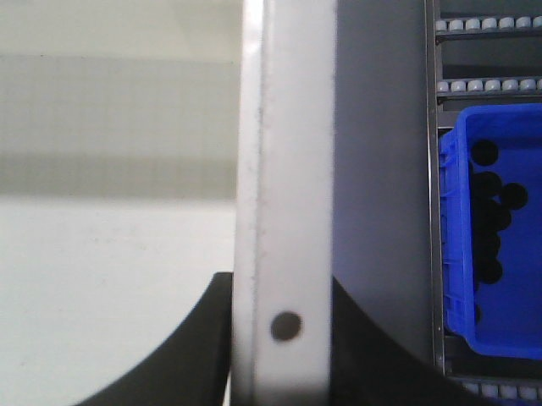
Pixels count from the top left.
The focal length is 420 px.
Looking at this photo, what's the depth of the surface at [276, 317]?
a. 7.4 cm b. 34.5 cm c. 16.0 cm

a.

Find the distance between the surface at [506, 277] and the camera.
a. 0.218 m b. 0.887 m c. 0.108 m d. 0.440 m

b.

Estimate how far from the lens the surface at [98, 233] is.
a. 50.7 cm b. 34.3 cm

b.

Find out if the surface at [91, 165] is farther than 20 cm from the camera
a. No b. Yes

b.

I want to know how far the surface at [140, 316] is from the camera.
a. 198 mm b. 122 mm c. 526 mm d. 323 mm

d.

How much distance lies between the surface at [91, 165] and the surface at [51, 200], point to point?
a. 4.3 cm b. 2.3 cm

a.

